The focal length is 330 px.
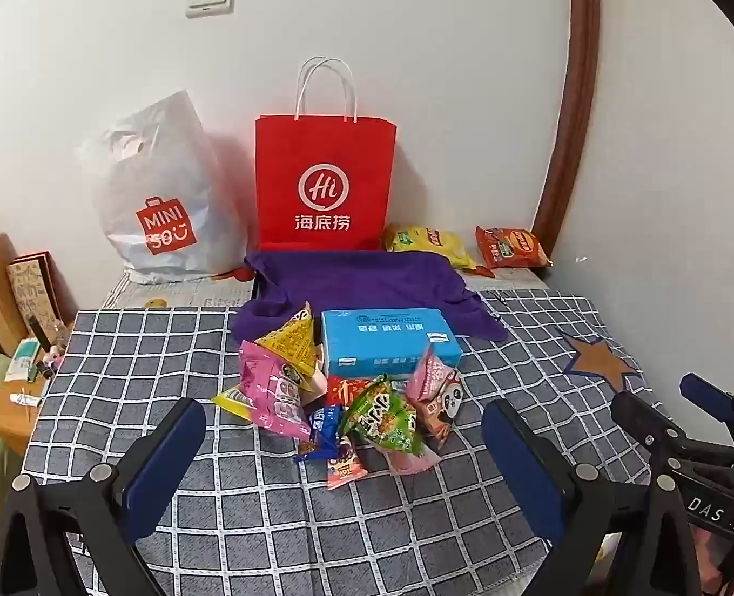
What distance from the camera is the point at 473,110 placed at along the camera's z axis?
0.598m

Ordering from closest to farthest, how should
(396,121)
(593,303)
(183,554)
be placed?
(183,554), (396,121), (593,303)

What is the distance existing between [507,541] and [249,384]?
0.296 m

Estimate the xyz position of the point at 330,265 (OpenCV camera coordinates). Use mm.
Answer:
(-65, -58, 593)

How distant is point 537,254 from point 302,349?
0.638m

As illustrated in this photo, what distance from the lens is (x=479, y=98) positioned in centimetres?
58.3

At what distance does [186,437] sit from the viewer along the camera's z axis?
0.084 metres

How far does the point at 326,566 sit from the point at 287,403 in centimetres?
15.3

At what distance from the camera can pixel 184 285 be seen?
51.9 cm

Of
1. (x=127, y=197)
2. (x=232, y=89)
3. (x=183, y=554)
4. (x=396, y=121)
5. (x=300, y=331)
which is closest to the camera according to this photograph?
(x=183, y=554)

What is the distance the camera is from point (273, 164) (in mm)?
493

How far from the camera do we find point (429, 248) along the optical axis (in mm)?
655

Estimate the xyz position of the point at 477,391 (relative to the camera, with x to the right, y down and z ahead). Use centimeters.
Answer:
(14.1, 11.6, 39.2)

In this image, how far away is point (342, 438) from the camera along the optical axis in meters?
0.290

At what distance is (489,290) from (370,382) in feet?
1.159

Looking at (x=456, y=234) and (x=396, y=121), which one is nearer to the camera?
(x=396, y=121)

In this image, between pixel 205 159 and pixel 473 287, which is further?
pixel 473 287

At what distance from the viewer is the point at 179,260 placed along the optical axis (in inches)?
19.74

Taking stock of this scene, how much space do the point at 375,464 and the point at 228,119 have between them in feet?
1.947

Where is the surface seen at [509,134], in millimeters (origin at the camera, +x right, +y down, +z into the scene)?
(332, -375, 644)

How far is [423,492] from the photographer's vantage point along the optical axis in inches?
10.46

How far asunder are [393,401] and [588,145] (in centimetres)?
76.0

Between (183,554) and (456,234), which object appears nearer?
(183,554)
